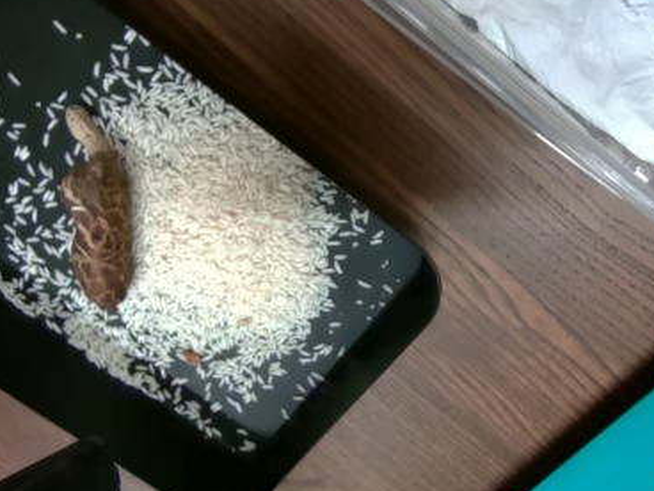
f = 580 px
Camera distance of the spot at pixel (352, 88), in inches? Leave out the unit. 10
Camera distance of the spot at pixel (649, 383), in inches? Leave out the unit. 11
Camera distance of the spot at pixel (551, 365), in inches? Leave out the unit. 11
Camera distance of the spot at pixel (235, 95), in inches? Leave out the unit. 10
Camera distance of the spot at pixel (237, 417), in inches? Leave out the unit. 13
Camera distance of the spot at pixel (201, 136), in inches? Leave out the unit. 11
